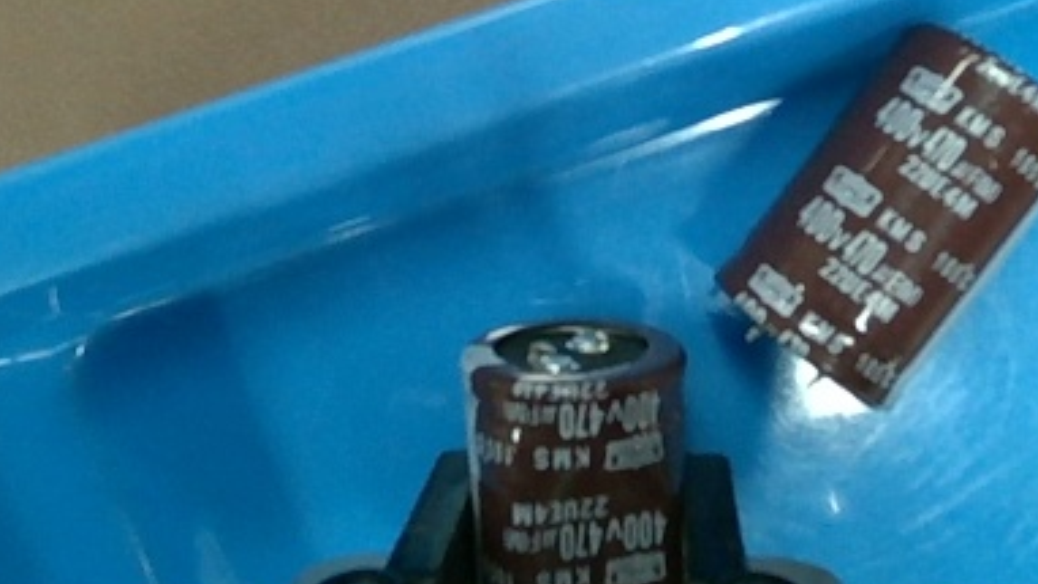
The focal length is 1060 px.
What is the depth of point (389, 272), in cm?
15.5
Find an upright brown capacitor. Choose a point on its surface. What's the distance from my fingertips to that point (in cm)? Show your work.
Where the fingertips would meet: at (581, 550), depth ≈ 16.4 cm
Upright brown capacitor: at (571, 536), depth ≈ 12.8 cm
Ahead = object depth - fingertip depth = 12.8 - 16.4 = -3.6 cm
Right of the fingertips ≈ 0.1 cm
Down from the fingertips ≈ -1.6 cm
Total distance = √(ahead² + right² + down²) = √((-3.6)² + 0.1² + (-1.6)²) = 3.9 cm
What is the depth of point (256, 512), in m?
0.157
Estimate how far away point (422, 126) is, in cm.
12.5
